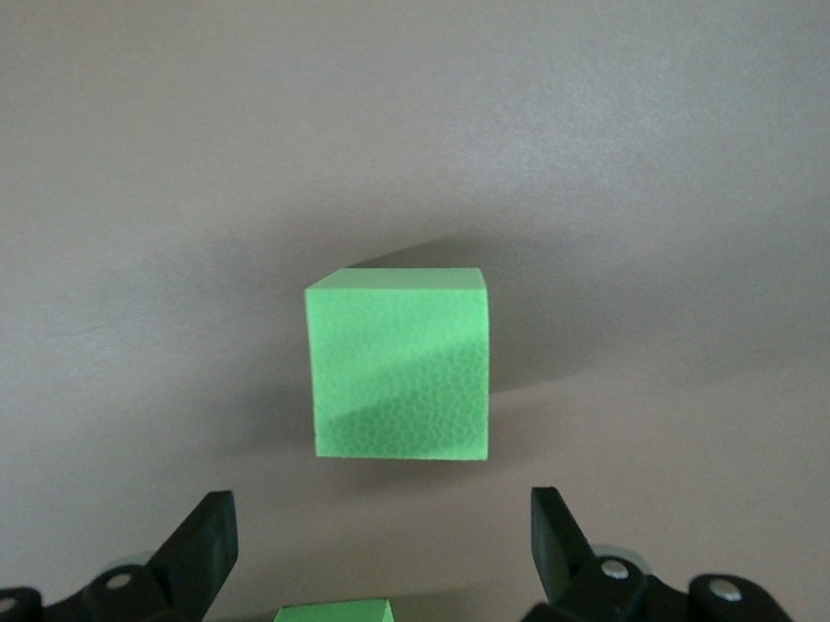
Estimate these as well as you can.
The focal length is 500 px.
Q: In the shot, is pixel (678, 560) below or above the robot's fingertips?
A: Below
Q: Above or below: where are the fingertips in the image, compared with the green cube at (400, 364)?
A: Below
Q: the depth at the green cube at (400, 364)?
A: About 7 inches
